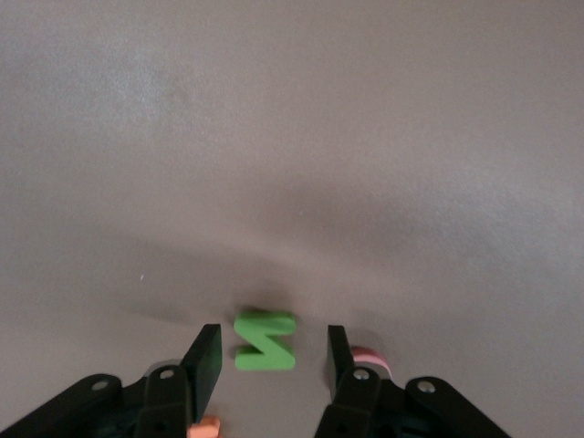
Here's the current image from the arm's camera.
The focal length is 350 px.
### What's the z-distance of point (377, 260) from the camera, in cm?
~18.6 centimeters.

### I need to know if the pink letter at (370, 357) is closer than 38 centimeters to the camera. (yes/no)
Yes.

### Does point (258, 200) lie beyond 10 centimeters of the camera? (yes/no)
Yes.

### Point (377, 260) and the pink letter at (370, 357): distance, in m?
~0.052 meters.

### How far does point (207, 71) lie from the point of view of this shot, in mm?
~165 millimeters.

